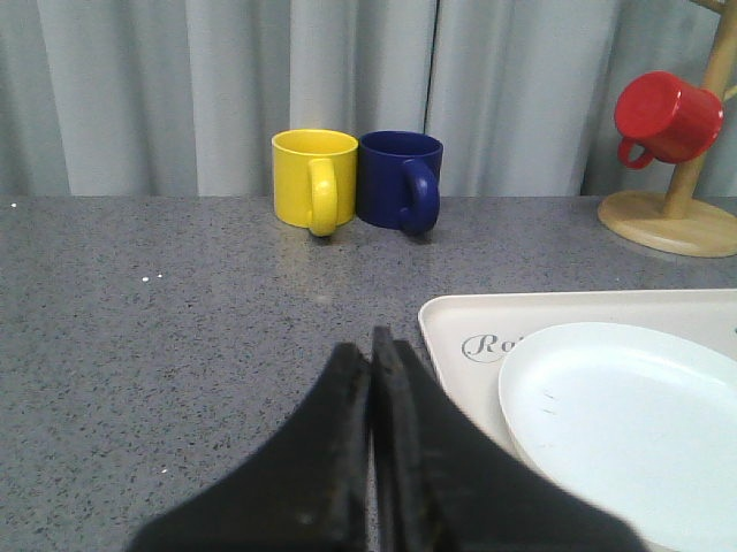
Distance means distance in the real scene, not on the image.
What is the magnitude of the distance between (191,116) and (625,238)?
482 mm

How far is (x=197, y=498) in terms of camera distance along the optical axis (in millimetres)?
65

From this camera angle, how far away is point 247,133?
2.055ft

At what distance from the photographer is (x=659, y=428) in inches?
13.65

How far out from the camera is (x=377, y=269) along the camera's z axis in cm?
51.3

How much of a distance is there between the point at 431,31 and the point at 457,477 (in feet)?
1.92

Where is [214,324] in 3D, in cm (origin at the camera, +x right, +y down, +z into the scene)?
(-11.6, 5.6, 42.6)

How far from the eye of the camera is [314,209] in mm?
526

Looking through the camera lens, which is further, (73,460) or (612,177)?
(612,177)

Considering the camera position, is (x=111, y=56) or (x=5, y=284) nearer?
(x=5, y=284)

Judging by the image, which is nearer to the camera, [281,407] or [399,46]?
[281,407]

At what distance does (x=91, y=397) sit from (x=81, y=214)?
0.30 metres

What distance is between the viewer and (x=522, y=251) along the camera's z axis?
1.829 ft

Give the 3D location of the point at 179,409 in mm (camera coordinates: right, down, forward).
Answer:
(-116, 97, 346)

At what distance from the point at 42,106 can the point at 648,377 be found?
638mm

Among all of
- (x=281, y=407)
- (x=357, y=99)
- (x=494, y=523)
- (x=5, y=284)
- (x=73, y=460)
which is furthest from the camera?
(x=357, y=99)

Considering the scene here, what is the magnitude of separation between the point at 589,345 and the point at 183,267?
0.34 m

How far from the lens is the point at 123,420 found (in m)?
0.34

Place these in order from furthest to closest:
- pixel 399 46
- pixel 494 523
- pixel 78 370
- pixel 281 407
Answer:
1. pixel 399 46
2. pixel 78 370
3. pixel 281 407
4. pixel 494 523

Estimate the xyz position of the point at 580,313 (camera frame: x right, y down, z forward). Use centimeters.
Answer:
(17.0, 5.1, 45.8)

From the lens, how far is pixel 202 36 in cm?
56.2

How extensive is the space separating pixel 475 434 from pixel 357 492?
0.060 ft

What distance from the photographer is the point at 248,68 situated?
1.963 ft
